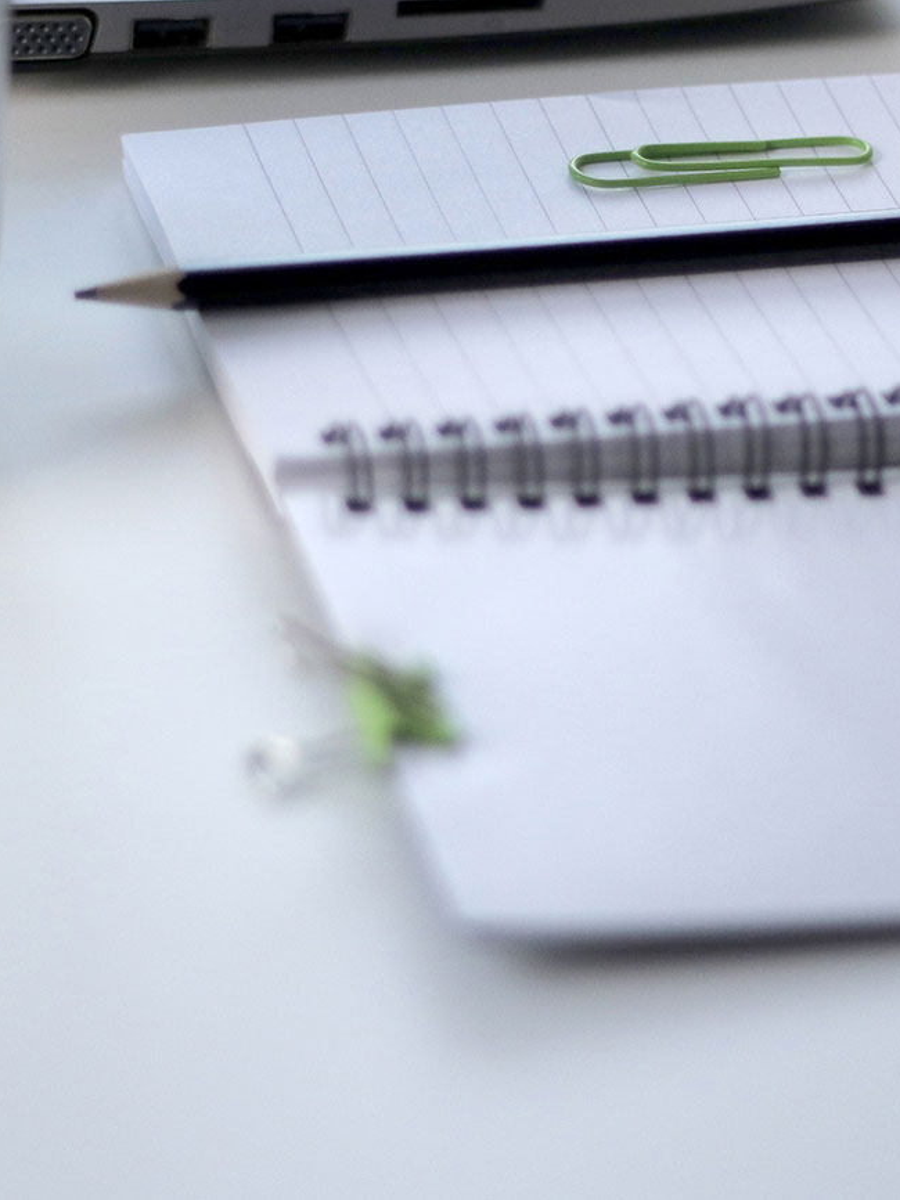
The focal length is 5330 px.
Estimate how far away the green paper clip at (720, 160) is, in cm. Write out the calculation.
Opposite edges: (569, 170), (871, 151)
Actual size ≈ 4.8 cm
Size in the image = √((871 - 569)² + (170 - 151)²) = 303 px
Depth = focal length · actual size / size in the image = 5330 · 4.8 / 303 = 84.4 cm
